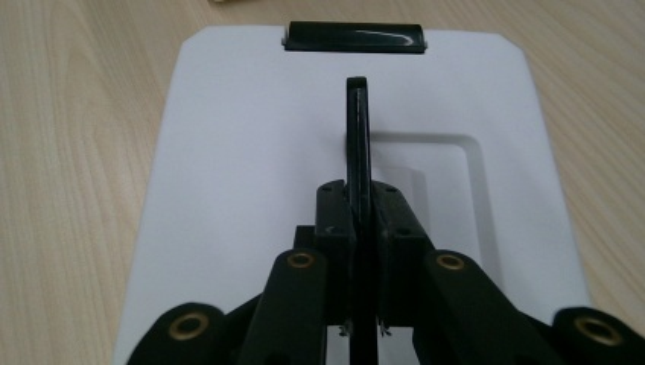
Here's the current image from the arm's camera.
1. the spot at pixel (367, 158) further than 5 centimeters from cam
yep
2. What distance separates the spot at pixel (507, 113) from the camera?
approximately 15.6 centimeters
3. At what distance from the camera does the spot at pixel (82, 268) appear?
approximately 15.2 centimeters
4. Depth estimate for the spot at pixel (250, 104), please.
approximately 14.6 centimeters
5. Give me the range from the camera to the spot at pixel (145, 169).
approximately 16.9 centimeters
